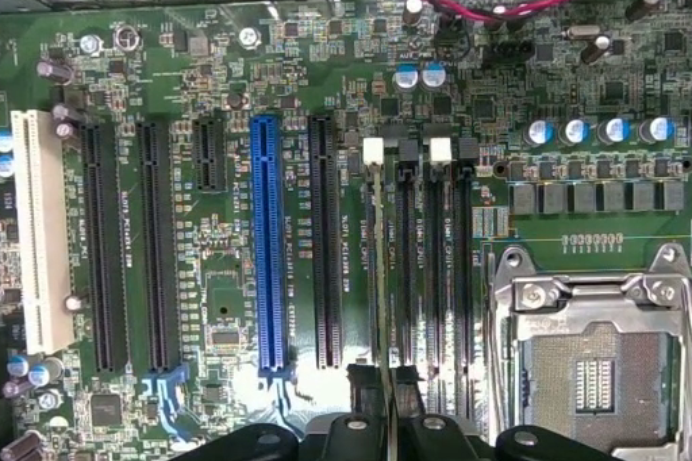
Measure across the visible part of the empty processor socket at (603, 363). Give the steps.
Actual size ≈ 6.4 cm
Edges: (513, 375), (691, 352)
Size in pixels = √((691 − 513)² + (375 − 352)²) = 179 px
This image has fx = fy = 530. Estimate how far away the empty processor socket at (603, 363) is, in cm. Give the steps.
Depth = focal length × actual size ÷ size in pixels = 530 × 6.4 ÷ 179 = 18.9 cm
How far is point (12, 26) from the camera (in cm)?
19.4
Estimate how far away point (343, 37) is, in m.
0.191
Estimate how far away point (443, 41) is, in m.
0.190
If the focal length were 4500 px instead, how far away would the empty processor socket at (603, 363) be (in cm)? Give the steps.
Depth = focal length × actual size ÷ size in pixels = 4500 × 6.4 ÷ 179 = 160.9 cm
